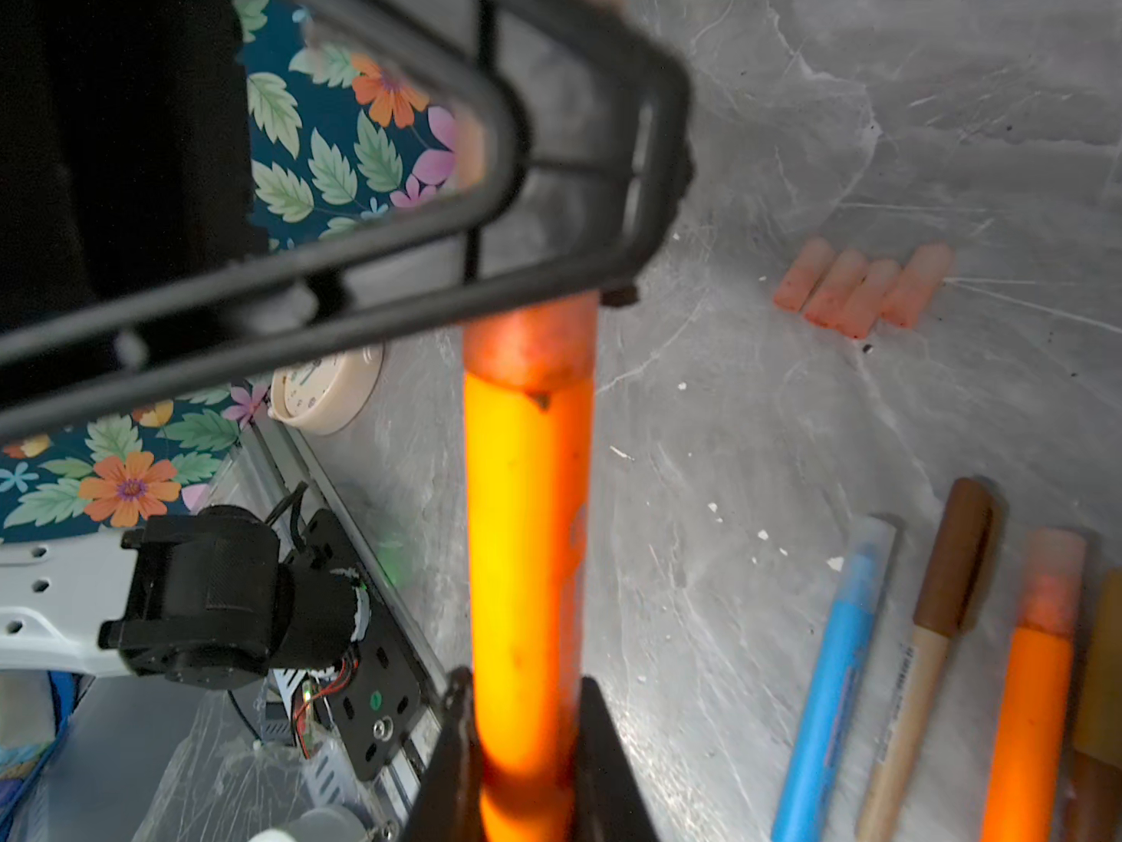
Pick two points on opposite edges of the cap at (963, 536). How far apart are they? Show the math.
Actual span ≈ 5.6 cm
Edge pixels: (934, 631), (980, 484)
Apparent span = sqrt((980 - 934)^2 + (631 - 484)^2) = 154 px
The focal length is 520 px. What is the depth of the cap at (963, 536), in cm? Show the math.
Distance from the camera = focal length * actual span / apparent span = 520 * 5.6 / 154 = 18.9 cm
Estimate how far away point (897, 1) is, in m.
0.299
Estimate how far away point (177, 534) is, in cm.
28.7
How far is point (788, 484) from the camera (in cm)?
24.7
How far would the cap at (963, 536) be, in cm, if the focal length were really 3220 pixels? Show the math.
Distance from the camera = focal length * actual span / apparent span = 3220 * 5.6 / 154 = 117.1 cm
